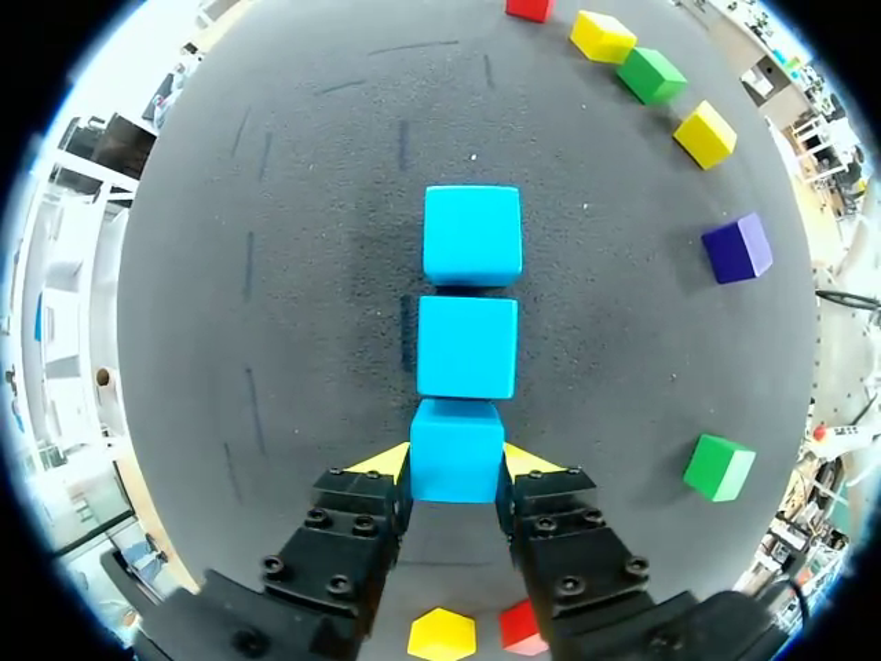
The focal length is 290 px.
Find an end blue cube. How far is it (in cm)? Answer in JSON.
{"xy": [456, 449], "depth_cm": 8.6}
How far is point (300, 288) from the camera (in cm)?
11.8
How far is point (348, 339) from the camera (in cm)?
11.8
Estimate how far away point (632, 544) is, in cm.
11.4
